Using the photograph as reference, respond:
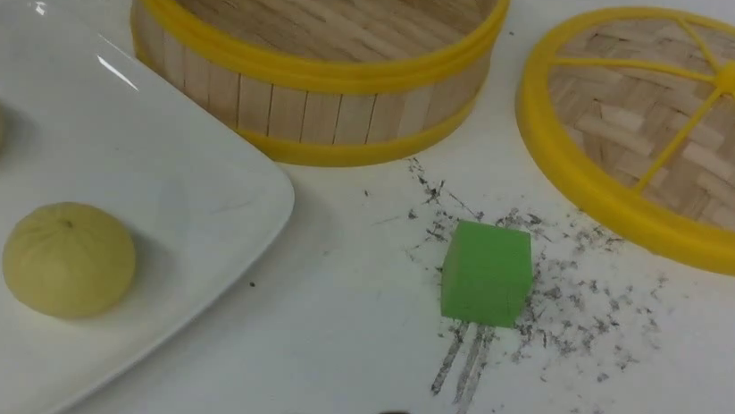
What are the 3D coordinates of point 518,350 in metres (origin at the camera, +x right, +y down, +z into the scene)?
(0.071, 0.068, 0.385)

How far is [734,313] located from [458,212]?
0.147 m

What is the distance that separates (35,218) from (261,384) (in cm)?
12.1

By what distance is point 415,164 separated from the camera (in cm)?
46.3

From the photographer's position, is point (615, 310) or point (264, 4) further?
point (264, 4)

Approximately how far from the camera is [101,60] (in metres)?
0.463

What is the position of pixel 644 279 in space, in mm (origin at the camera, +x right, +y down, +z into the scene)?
(143, 38, 430)

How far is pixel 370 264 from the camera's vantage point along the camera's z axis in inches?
16.01

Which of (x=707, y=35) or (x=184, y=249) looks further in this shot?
(x=707, y=35)

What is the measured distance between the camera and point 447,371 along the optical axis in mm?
370

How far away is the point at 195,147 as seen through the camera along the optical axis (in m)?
0.430

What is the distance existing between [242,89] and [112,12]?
0.489 ft

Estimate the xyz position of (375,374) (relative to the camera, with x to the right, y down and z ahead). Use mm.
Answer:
(4, 76, 363)

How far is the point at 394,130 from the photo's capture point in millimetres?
445

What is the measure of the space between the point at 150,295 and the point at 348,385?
0.328 ft

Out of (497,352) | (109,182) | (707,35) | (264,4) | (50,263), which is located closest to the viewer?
(50,263)

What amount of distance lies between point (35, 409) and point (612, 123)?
0.340m

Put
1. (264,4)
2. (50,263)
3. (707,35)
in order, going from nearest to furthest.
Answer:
(50,263) → (264,4) → (707,35)

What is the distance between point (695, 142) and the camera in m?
0.465

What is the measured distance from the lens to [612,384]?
1.249 feet

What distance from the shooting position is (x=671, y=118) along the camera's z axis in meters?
0.475

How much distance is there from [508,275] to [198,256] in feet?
0.478

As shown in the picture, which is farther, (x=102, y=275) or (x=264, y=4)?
(x=264, y=4)
